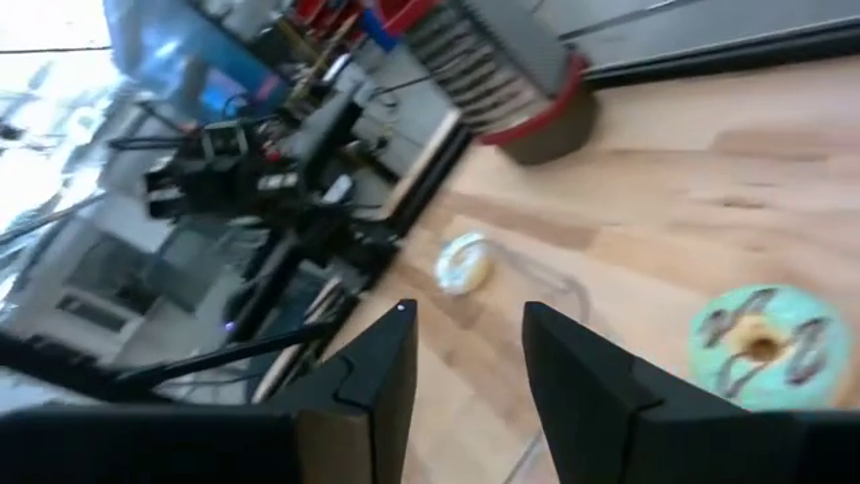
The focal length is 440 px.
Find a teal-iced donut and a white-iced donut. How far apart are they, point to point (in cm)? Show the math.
Teal-iced donut: at (755, 335), depth ≈ 26.3 cm
White-iced donut: at (465, 262), depth ≈ 53.5 cm
Offset in the image plane ≈ 16.0 cm
Depth offset = 53.5 - 26.3 = 27.2 cm
Straight-line distance = √(offset in the image plane² + depth offset²) = √(16.0² + 27.2²) = 31.6 cm
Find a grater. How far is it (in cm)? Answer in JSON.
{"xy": [516, 74], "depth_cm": 47.6}
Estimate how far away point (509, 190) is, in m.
0.607
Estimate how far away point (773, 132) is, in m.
0.361
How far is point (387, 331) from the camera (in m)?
0.086
